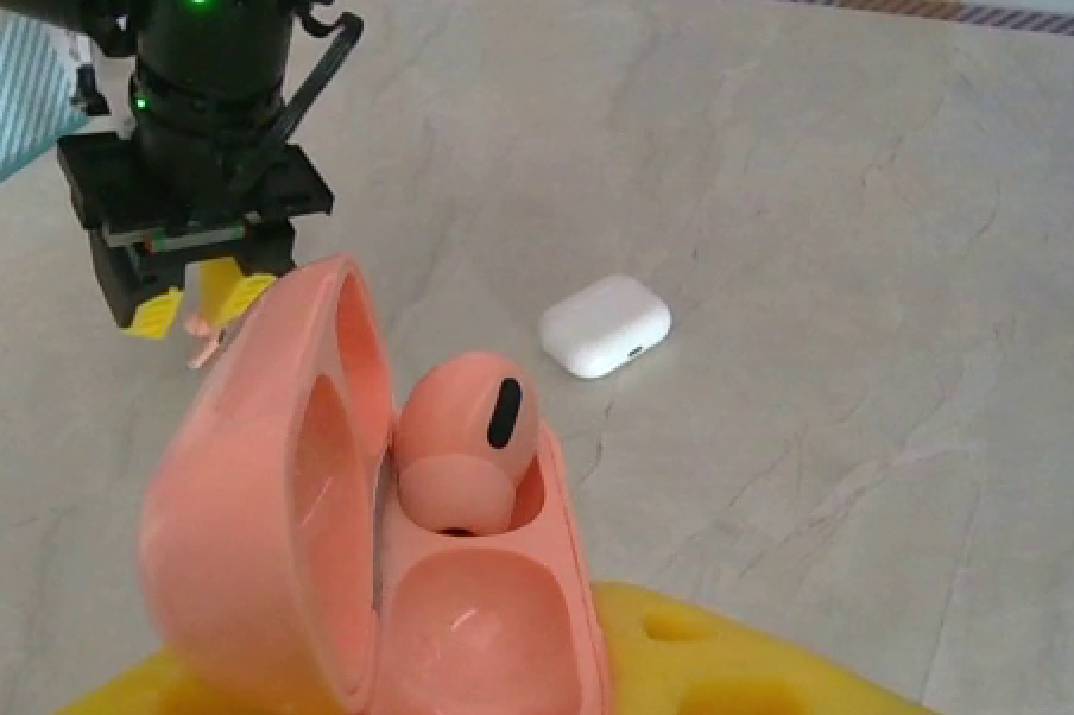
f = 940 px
- true length of the white case at (614, 321): 5.8 cm.
- farther target (the earbud, the white case at (614, 321)): The white case.
- the salmon-pink hinged charging case at (471, 685) z distance from camera: 7.4 cm.
- d(the white case at (614, 321), the earbud at (466, 431)): 34.6 cm.
